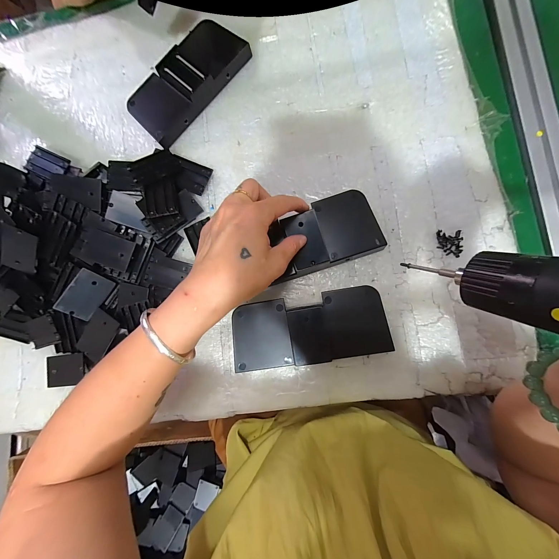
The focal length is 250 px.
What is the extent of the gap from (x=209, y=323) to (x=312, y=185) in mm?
209

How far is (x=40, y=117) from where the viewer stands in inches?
13.62

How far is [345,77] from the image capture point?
12.35 inches

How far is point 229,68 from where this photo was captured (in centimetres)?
31.4

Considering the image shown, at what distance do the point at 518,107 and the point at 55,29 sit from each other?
2.068 feet

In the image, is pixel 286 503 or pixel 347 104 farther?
pixel 347 104

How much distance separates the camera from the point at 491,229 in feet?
0.911

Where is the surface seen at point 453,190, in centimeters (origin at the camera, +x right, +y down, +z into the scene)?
(19.7, -10.0, 28.4)

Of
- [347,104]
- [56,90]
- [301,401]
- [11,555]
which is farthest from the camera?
[56,90]

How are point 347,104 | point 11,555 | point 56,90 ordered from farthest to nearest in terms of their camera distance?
point 56,90, point 347,104, point 11,555

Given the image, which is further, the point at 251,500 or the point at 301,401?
the point at 301,401

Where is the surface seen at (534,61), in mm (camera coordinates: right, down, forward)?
(304, -259, 298)

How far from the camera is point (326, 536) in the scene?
0.168 m

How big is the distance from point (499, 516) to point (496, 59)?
0.458m

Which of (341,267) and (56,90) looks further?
(56,90)

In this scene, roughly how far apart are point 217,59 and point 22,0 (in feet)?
6.166

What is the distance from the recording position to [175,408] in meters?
0.289

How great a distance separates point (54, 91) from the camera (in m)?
0.351

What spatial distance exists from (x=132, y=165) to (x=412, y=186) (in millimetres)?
329

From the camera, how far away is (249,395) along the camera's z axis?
0.284 m

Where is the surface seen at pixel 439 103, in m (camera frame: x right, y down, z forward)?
(0.190, -0.209, 0.297)

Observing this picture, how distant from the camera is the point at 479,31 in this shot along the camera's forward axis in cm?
30.9

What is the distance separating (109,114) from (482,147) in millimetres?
470
